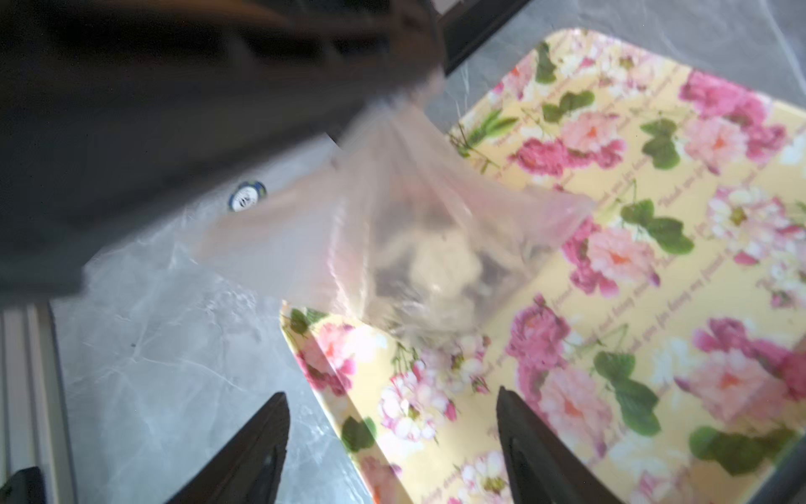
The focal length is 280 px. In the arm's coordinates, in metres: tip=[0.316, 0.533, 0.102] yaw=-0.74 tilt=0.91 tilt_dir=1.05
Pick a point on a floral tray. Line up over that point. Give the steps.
Floral tray: at (645, 343)
Going straight down, the gripper lands at: (431, 396)
Gap right in the picture ≈ 0.110 m
Gap up in the picture ≈ 0.025 m
Picture right, in the arm's axes = (cos(yaw), sin(yaw)) = (cos(-0.74), sin(-0.74)) = (0.738, -0.674)
Picture up, in the arm's axes = (-sin(yaw), cos(yaw)) = (0.674, 0.738)
Move = gap right * picture right + gap up * picture up = 0.110 * (0.738, -0.674) + 0.025 * (0.674, 0.738) = (0.098, -0.056) m
Goal = tip + move = (0.316, 0.533) + (0.098, -0.056) = (0.414, 0.477) m
Length of the move = sqrt(0.098^2 + (-0.056)^2) = 0.113 m
Lined up already (within 0.02 m)? 0.113 >= 0.02, so no
